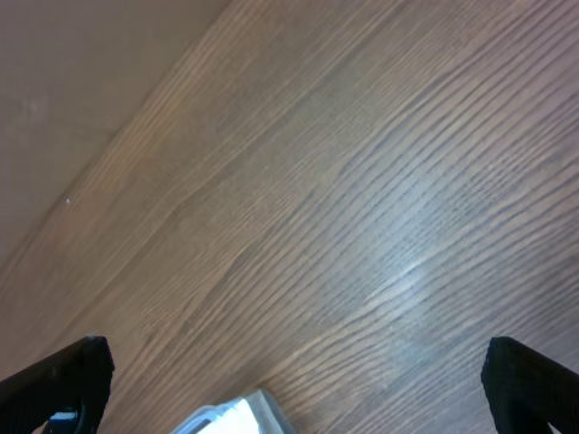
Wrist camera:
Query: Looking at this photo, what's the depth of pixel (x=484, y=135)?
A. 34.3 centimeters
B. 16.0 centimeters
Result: A. 34.3 centimeters
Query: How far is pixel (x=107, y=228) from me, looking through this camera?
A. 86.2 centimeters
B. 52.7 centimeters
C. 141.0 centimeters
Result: B. 52.7 centimeters
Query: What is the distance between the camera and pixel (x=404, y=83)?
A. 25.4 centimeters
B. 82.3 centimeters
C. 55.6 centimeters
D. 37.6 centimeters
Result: D. 37.6 centimeters
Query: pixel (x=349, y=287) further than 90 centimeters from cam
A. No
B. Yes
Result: A. No
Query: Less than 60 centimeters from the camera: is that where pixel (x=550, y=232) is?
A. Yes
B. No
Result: A. Yes
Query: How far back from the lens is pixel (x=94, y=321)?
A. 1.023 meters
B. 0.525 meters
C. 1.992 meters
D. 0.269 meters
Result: B. 0.525 meters
